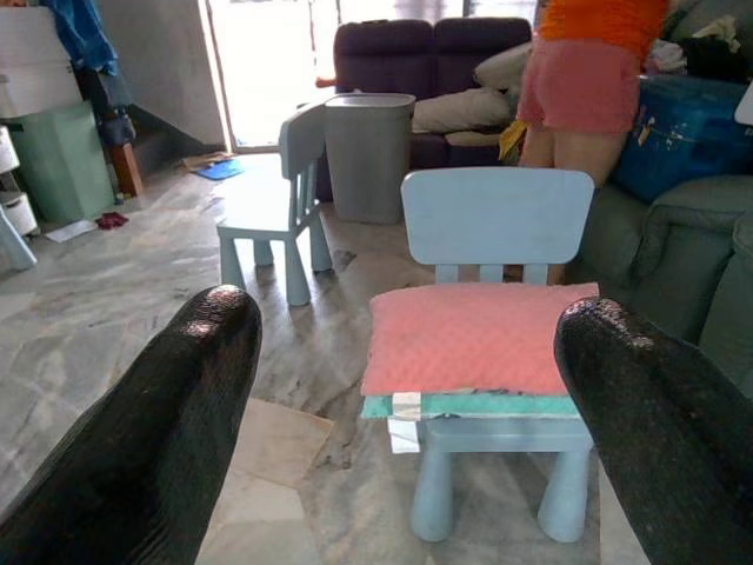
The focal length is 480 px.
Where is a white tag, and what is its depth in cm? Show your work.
Position in the image: (404, 430)
Edge pixels: (401, 420), (406, 453)
Apparent size = √((406 - 401)² + (453 - 420)²) = 33 px
Actual size ≈ 6.0 cm
Distance = focal length · actual size / apparent size = 480 · 6.0 / 33 = 87.3 cm
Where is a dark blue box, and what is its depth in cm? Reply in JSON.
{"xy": [686, 138], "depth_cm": 110.7}
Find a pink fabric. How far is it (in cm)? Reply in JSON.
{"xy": [466, 336], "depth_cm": 81.1}
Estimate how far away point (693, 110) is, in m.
1.09
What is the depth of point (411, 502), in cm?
102.2
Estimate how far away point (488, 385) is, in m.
0.78
